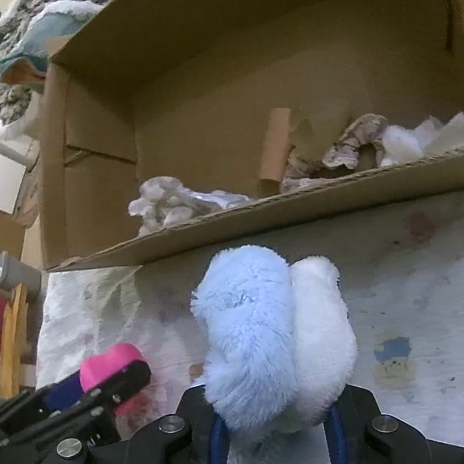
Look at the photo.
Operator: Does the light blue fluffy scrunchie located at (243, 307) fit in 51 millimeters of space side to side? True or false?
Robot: true
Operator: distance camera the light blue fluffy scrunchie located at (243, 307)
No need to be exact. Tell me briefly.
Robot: The camera is separated from the light blue fluffy scrunchie located at (243, 307) by 0.09 meters.
